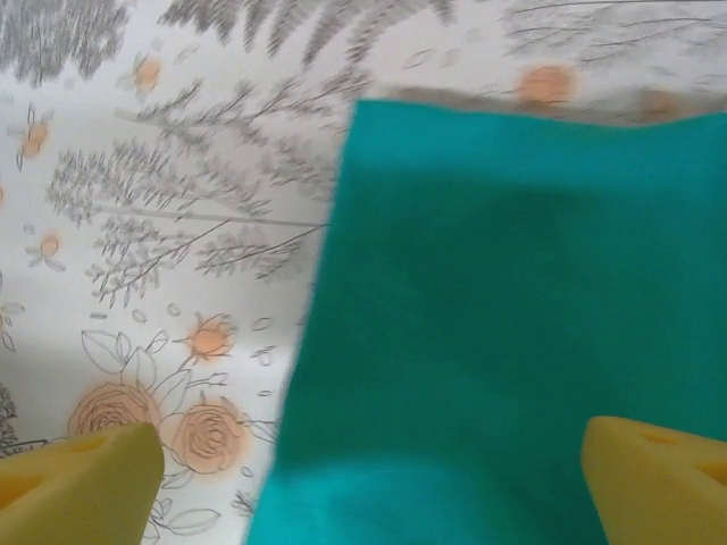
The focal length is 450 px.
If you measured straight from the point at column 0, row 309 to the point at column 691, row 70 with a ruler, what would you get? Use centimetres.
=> about 31.3 centimetres
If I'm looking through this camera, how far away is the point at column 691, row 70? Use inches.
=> about 7.1 inches
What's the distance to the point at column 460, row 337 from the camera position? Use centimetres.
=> about 14.5 centimetres
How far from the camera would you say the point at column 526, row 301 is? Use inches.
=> about 5.8 inches
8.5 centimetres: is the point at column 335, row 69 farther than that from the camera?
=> yes
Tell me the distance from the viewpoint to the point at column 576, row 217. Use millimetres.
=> about 152 millimetres
